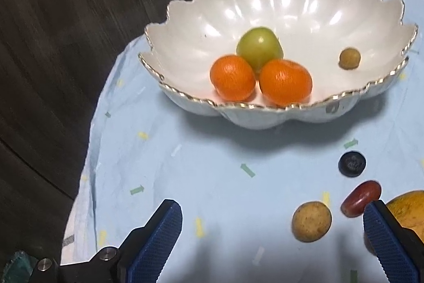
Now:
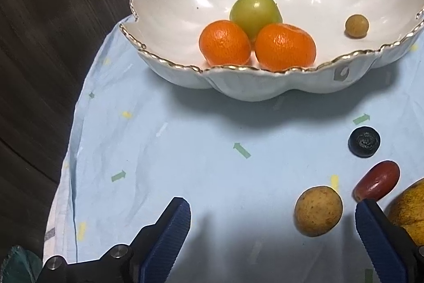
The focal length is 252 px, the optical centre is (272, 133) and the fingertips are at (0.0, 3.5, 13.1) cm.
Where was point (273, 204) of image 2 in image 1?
[274, 216]
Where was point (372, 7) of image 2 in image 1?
[364, 39]
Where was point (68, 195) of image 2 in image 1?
[89, 205]
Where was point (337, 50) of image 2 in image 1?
[332, 81]
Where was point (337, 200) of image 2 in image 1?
[326, 212]
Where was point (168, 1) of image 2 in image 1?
[179, 29]
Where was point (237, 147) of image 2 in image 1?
[243, 168]
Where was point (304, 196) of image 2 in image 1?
[299, 209]
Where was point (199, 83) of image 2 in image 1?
[210, 112]
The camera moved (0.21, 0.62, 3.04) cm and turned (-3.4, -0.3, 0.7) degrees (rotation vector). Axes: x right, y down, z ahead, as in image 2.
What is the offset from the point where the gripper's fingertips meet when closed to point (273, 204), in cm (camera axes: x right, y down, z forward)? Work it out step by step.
Same point in image 1: (274, 216)
Lens distortion: small
Without the rotation = (274, 216) rotated by (3.4, 0.3, -0.7) degrees = (276, 200)
Disparity in y = 200 − 204 = -4 px, too small to triangulate
Depth ≈ 14.9 cm
Right of the camera = (x − centre x) × depth / focal length = (273 − 272) × 14.9 / 252 = 0.1 cm
Down from the camera = (y − centre y) × depth / focal length = (204 − 133) × 14.9 / 252 = 4.2 cm
From the fingertips = (right, down, depth) − fingertips = (0.1, 4.2, 14.9) − (0.0, 3.5, 13.1) = (0.1, 0.7, 1.8) cm
Would closing now pinch that exact spot? no
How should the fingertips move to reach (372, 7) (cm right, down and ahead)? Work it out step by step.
Same point in image 1: (364, 39)
Lens distortion: too large to triangulate
Depth ≈ 23.0 cm
Right of the camera ≈ 10.7 cm
Down from the camera ≈ -13.5 cm
From the fingertips = (right, down, depth) − fingertips = (10.7, -13.5, 23.0) − (0.0, 3.5, 13.1) = (10.7, -17.0, 9.9) cm
Would closing now pinch that exact spot? no
